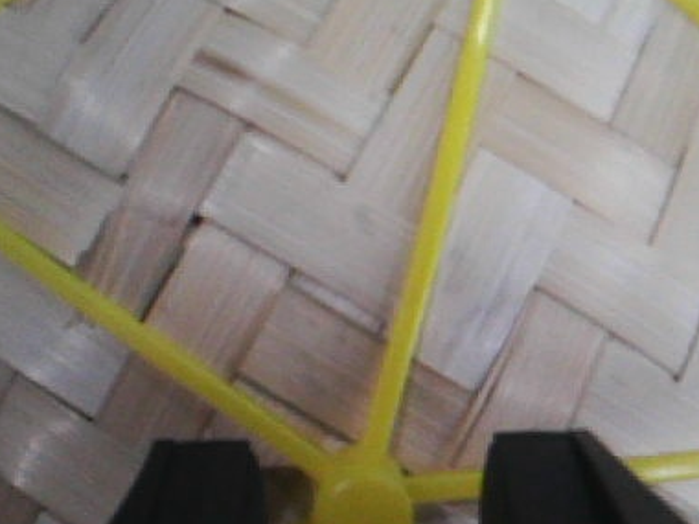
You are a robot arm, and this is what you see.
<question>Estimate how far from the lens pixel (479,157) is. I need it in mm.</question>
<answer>Approx. 144mm.</answer>
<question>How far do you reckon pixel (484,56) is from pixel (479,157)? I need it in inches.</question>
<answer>Approx. 0.7in.</answer>
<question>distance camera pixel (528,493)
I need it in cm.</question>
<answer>Approx. 10.0cm.</answer>
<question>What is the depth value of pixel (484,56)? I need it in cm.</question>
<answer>Approx. 14.8cm.</answer>
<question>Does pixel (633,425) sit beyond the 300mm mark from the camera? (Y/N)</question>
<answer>N.</answer>
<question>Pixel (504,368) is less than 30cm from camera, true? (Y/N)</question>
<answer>Y.</answer>
